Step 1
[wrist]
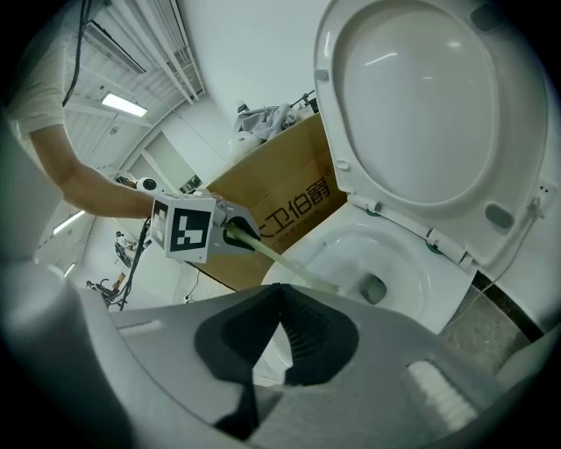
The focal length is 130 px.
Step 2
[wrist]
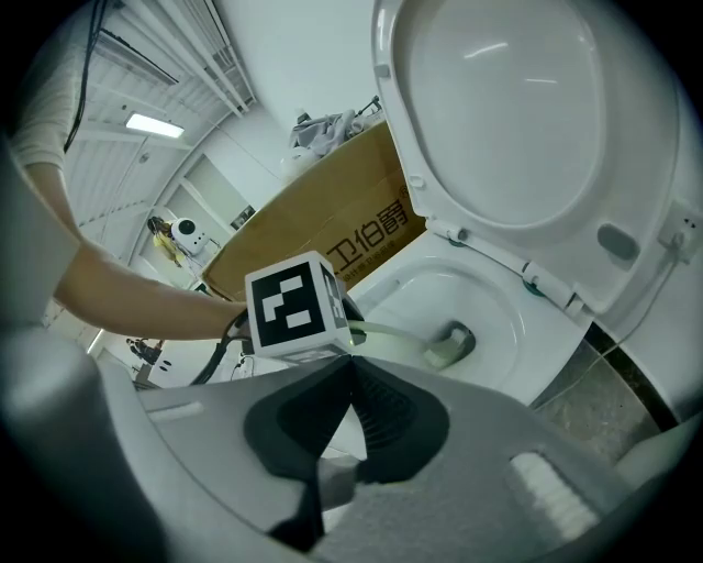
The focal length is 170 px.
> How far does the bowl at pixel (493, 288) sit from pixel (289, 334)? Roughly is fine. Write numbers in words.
Thirty centimetres
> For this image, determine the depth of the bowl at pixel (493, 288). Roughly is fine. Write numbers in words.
Twenty-two centimetres
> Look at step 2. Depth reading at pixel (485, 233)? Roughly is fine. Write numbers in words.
Twenty-two centimetres
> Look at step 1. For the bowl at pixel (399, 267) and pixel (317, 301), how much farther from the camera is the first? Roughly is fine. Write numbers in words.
Seventeen centimetres
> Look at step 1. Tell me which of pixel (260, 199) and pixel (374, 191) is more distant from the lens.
Pixel (260, 199)
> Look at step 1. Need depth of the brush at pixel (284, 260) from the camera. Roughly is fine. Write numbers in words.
Thirty centimetres
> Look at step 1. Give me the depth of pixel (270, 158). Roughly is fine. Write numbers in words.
Thirty-four centimetres
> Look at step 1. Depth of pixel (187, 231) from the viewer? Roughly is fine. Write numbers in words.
Fourteen centimetres
